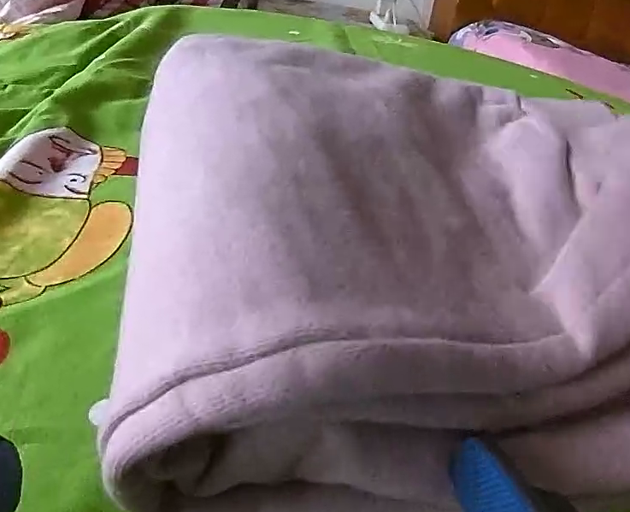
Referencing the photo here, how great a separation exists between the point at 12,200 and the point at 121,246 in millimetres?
56

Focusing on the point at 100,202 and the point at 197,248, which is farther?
the point at 100,202

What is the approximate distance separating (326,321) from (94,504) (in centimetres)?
7.4

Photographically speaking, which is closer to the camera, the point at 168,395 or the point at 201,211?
the point at 168,395

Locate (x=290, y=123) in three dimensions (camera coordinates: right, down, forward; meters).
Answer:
(-0.007, -0.038, 0.149)

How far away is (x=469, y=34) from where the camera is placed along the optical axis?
1.342m

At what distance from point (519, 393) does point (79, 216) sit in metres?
0.167

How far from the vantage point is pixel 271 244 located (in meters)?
0.111

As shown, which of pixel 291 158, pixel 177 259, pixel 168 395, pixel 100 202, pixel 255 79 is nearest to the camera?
pixel 168 395

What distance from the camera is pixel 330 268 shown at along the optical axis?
109mm

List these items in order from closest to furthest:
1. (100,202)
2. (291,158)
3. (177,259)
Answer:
(177,259)
(291,158)
(100,202)

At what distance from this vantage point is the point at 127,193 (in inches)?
8.16

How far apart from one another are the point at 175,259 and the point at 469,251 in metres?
0.071

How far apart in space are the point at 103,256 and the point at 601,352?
158 mm

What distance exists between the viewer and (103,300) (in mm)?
160

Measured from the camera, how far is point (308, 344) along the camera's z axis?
0.092 meters

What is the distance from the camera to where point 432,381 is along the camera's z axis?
96 millimetres

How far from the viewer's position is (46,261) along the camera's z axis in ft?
0.553

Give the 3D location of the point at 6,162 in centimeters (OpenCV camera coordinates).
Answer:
(-13.3, -4.3, 19.9)

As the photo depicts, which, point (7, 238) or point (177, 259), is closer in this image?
point (177, 259)

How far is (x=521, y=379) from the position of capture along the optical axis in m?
0.102

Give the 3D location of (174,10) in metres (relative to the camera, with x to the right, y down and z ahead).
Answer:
(-0.125, -0.236, 0.451)

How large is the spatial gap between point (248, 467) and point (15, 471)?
0.169ft
